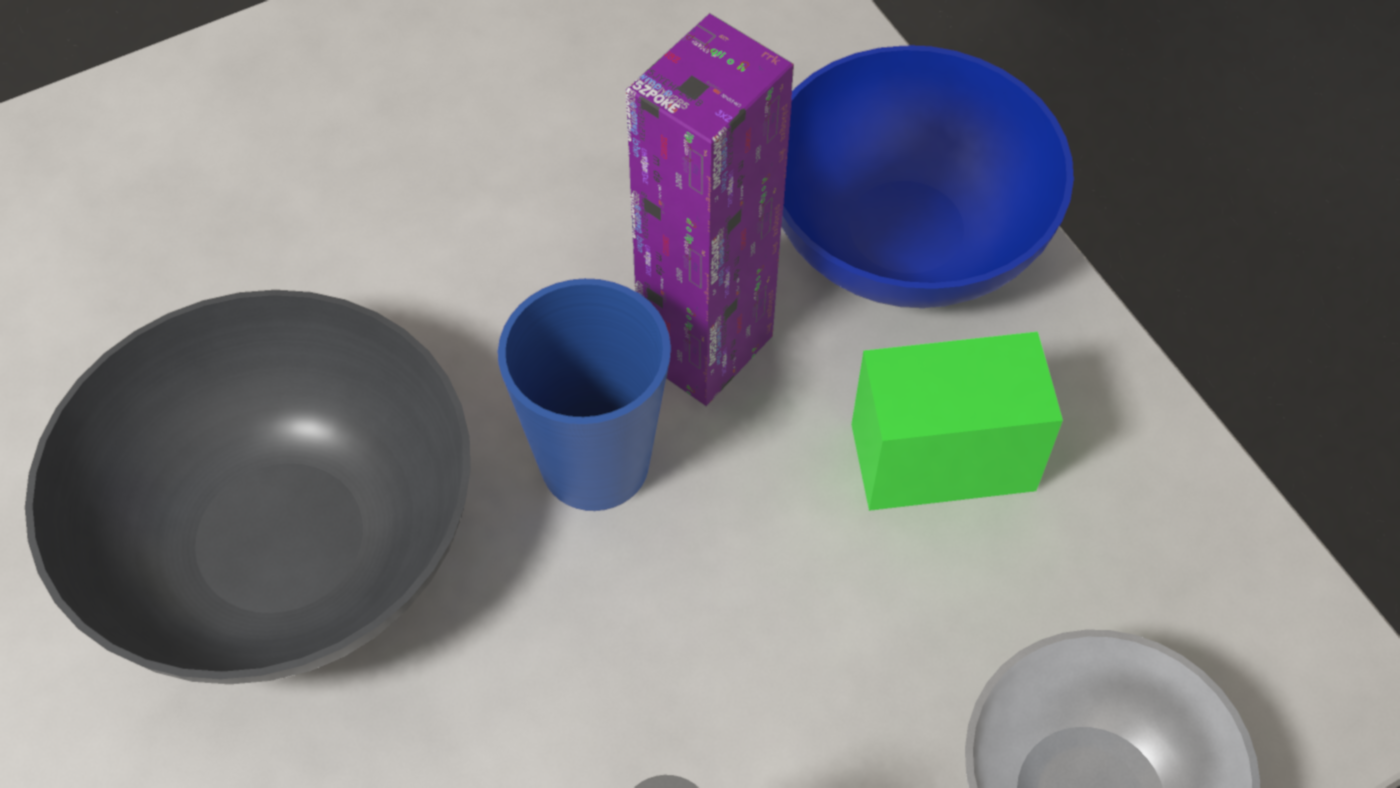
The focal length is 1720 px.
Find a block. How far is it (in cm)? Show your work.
Location: (954, 420)
Opposite edges: (853, 432), (1058, 408)
Apparent size = sqrt((1058 - 853)^2 + (432 - 408)^2) = 206 px
Physical size: about 9.0 cm
Depth = focal length * physical size / apparent size = 1720 * 9.0 / 206 = 75.1 cm
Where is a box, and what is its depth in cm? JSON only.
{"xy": [710, 198], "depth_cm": 63.9}
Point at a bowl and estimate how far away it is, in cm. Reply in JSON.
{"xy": [922, 175], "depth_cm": 83.2}
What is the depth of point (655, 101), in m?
0.62
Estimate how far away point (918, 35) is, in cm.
200.2
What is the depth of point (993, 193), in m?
0.82
